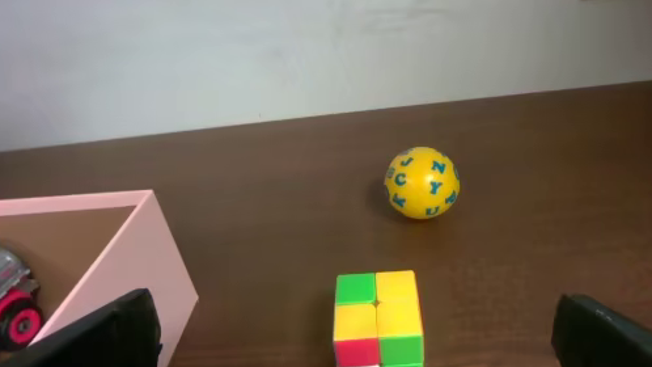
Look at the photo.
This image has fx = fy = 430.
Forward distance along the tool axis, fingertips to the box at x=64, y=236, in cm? 17.5 cm forward.
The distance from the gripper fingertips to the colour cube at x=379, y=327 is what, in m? About 0.151 m.
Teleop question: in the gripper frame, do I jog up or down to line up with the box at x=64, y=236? To aim directly at the box at x=64, y=236, the end effector must shift, in its own frame, down.
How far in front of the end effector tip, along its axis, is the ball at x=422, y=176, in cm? Roughly 24.6 cm.
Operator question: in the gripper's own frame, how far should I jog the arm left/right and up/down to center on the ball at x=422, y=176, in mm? Go 49 mm to the right and 91 mm down.
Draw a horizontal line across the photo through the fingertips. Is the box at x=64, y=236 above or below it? The box at x=64, y=236 appears above the fingertips in the photo.
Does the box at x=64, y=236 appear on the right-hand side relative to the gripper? No.
